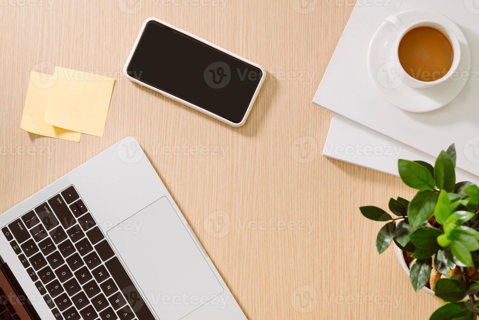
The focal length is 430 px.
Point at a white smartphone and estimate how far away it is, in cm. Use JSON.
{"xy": [194, 72], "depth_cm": 53.3}
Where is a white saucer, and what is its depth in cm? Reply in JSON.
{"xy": [395, 72], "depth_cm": 49.6}
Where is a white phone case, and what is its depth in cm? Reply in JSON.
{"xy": [186, 102], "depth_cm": 53.4}
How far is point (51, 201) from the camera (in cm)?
52.8
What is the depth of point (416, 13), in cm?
49.0
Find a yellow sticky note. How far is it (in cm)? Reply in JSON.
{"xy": [79, 101], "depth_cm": 54.8}
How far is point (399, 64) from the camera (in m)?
0.476
